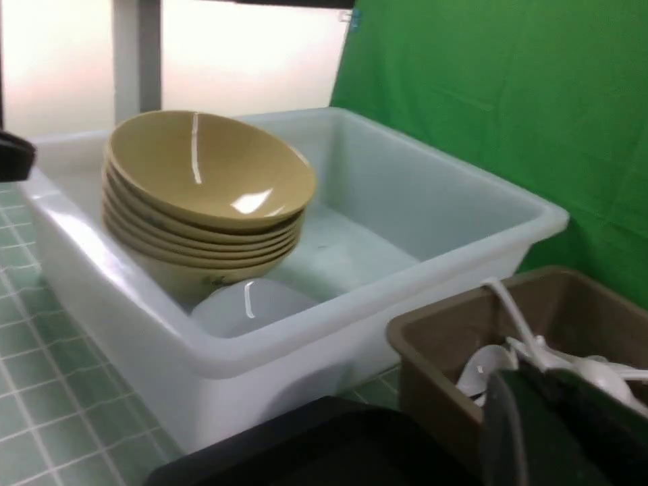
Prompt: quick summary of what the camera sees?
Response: A white plastic bin holding a stack of tan bowls stands on a green tiled surface beside a brown bin of white spoons, with a green cloth behind.

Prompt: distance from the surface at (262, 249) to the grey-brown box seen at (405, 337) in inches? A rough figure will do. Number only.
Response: 6

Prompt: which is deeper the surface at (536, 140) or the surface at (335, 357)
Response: surface at (536, 140)

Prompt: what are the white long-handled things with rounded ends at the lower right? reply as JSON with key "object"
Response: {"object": "spoons"}

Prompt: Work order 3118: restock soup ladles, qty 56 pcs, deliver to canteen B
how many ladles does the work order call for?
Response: The work order calls for 56 pcs.

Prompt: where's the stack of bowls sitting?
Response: The stack of bowls is inside the large white plastic bin.

